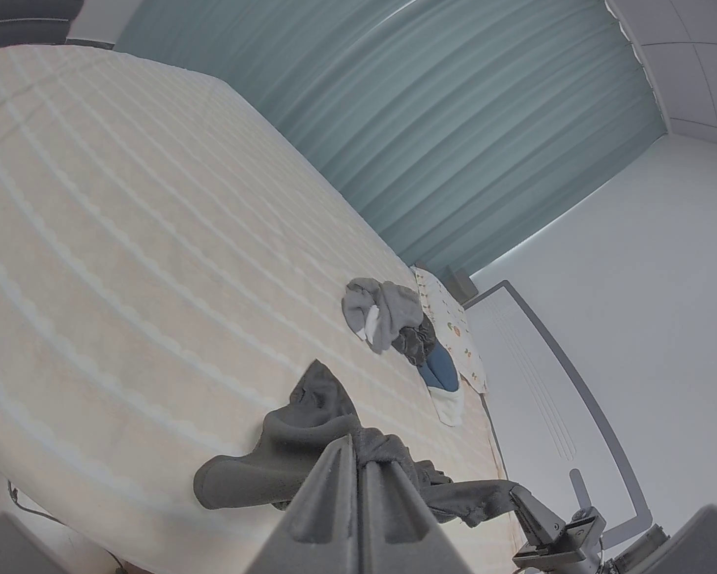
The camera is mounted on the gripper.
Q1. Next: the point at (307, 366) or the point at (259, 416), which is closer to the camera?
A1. the point at (259, 416)

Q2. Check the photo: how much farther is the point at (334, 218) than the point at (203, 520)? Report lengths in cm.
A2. 82.5 centimeters

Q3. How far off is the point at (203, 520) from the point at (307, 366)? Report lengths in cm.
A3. 26.3 centimeters

